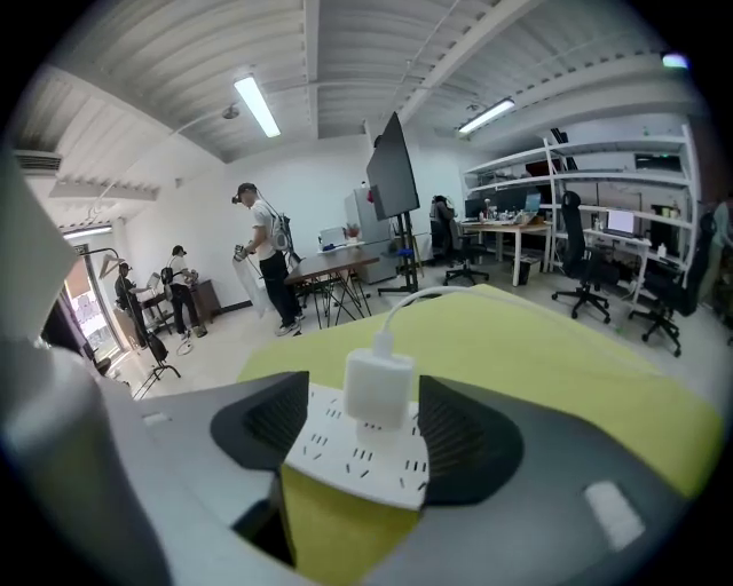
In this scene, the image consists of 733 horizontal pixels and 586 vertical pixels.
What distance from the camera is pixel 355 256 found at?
1.233 meters

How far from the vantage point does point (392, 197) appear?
1448 millimetres

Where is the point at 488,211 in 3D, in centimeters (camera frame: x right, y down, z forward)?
(197.2, -128.8, 229.2)

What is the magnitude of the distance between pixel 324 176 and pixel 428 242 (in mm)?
2240

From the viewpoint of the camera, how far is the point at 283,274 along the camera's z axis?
1.746 m

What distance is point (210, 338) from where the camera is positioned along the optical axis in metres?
1.982

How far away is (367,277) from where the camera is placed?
280.7 cm

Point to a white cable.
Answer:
(414, 297)

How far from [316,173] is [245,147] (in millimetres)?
1368

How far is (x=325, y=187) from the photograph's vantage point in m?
2.631

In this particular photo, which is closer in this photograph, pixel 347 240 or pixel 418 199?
pixel 418 199

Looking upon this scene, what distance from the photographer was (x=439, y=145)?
2.727m

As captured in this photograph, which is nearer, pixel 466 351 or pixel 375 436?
pixel 375 436

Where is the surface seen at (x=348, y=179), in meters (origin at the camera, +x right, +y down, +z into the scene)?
(-0.294, -1.932, 2.667)

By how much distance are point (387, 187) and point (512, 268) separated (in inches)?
89.44

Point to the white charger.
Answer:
(377, 386)

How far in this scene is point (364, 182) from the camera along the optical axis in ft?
7.793

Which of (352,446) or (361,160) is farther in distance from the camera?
(361,160)

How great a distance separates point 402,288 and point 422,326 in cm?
185.8
